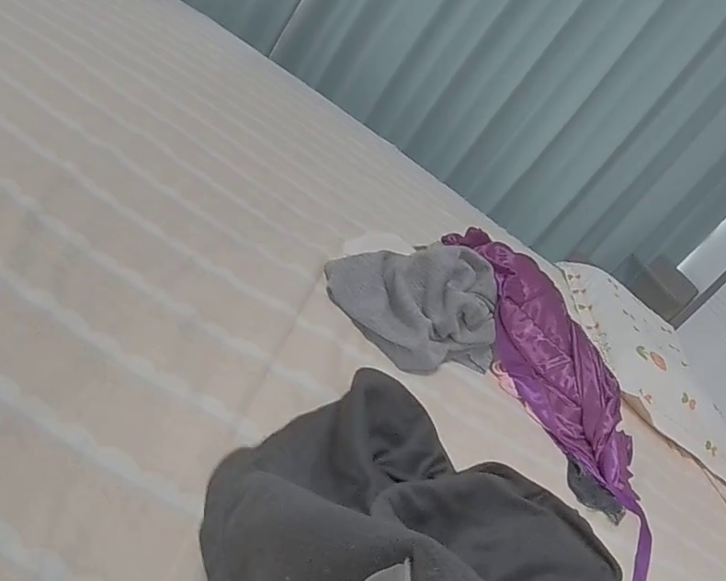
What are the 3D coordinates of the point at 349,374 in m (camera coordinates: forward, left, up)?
(0.448, 0.013, -0.079)

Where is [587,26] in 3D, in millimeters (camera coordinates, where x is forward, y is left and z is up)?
(1374, -716, 895)

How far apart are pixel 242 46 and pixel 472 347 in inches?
45.72

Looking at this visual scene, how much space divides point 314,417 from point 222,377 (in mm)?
78

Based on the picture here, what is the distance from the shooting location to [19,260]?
0.328m

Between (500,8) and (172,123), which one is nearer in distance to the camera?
(172,123)

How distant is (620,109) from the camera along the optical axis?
1453 millimetres

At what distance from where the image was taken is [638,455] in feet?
2.244

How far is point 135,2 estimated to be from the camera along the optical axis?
3.523ft

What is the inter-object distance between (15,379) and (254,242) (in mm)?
306

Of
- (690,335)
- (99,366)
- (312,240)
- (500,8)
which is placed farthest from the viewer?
(500,8)

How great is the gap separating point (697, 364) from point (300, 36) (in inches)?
66.23

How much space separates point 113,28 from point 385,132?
40.43 inches

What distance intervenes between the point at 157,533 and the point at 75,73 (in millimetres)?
633

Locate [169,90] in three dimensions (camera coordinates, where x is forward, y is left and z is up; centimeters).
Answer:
(73.5, 31.7, 32.6)

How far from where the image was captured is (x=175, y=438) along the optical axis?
298 mm

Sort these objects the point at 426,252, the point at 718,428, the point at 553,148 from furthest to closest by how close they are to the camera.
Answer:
1. the point at 553,148
2. the point at 718,428
3. the point at 426,252

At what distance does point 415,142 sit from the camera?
1.670m

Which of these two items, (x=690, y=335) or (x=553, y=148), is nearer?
(x=690, y=335)

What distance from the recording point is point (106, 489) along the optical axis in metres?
0.246

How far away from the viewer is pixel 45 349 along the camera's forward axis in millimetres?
290

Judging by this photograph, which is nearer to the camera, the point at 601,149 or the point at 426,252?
the point at 426,252

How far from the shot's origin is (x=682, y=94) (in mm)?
1374
